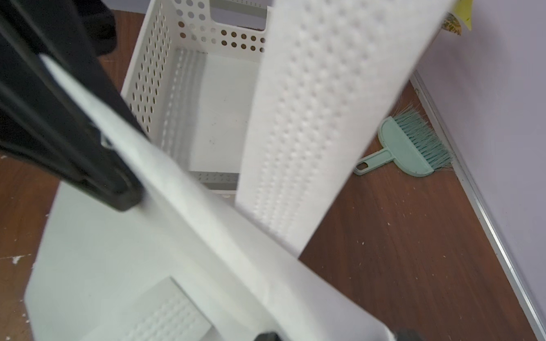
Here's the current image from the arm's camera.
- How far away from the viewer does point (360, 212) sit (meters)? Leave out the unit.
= 0.385
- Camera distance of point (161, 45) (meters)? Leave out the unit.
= 0.427
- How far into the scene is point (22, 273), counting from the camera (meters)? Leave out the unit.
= 0.304
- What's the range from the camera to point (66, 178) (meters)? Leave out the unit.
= 0.093
